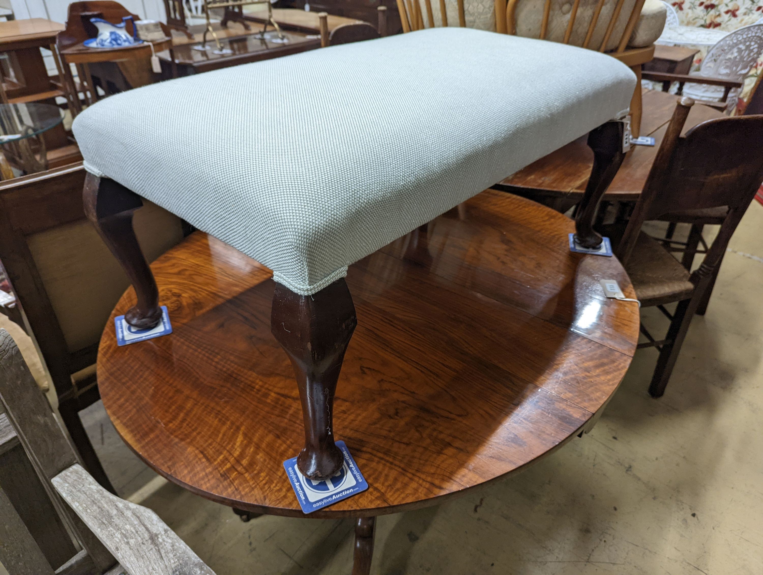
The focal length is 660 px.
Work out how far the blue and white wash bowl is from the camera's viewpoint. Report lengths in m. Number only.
3.13

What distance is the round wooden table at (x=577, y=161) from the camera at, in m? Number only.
1.97

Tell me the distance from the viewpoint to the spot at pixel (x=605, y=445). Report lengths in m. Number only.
1.79

